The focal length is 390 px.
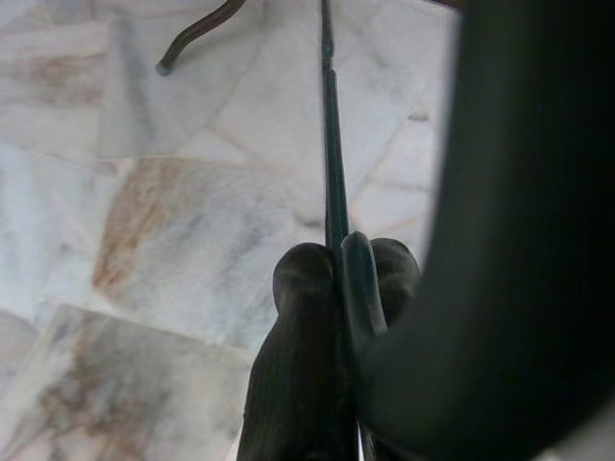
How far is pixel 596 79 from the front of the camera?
7.2 centimetres

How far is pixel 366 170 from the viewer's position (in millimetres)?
616

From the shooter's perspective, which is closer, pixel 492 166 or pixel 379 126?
pixel 492 166

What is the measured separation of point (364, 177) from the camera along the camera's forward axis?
61.5 centimetres

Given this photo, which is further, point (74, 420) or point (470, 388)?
point (74, 420)

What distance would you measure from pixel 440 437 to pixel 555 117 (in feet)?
0.21

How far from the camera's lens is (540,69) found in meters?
0.07

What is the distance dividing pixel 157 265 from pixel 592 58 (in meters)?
0.70

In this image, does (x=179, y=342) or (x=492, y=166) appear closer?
(x=492, y=166)

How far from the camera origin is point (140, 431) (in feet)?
2.10

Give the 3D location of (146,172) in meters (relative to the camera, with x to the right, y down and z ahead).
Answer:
(-0.288, -0.107, 0.684)

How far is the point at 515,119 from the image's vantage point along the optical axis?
76 mm

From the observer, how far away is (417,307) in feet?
0.27

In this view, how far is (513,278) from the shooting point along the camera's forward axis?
73 millimetres

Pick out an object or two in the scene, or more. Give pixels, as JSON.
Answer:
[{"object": "thin dark hanger", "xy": [332, 145]}]

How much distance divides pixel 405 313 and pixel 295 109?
1.959ft

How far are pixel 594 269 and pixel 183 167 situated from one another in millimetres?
673

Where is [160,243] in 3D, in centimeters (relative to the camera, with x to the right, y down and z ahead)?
(-26.4, 1.9, 68.9)
